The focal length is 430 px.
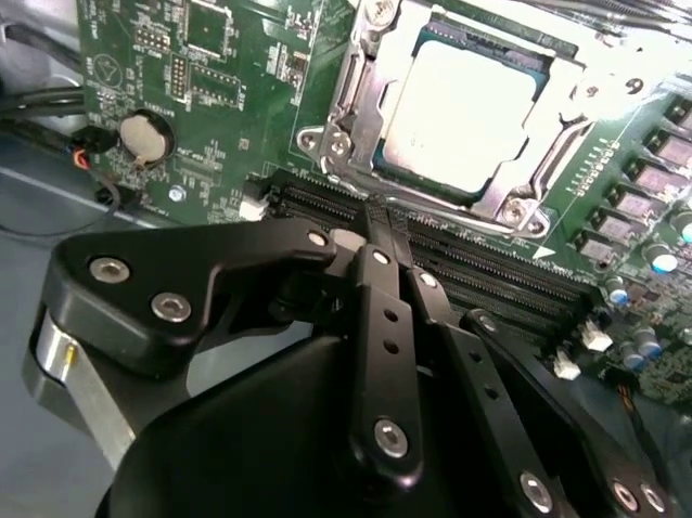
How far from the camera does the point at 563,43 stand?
128 mm

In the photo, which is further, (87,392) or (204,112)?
(204,112)

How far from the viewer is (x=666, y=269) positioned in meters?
0.156

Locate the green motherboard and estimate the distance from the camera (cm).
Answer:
[217,63], 15.7 cm

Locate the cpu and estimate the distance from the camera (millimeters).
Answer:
(465, 102), 138 millimeters

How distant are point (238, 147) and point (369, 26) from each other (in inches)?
2.80

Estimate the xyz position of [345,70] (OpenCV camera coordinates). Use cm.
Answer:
(0.0, -6.3, 14.4)

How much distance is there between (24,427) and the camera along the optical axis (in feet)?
0.406

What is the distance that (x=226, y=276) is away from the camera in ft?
0.287

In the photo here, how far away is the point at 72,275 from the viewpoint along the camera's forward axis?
67 mm

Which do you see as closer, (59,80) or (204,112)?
(204,112)

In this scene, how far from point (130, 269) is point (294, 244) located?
0.132 ft

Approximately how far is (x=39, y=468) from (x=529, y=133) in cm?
17.8

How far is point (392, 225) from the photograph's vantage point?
0.146 meters

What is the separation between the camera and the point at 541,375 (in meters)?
0.104

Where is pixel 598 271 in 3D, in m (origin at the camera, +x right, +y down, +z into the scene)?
(0.101, 0.005, 0.171)

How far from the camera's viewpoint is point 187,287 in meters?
0.077

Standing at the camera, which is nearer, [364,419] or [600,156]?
[364,419]

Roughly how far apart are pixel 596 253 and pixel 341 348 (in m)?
0.121
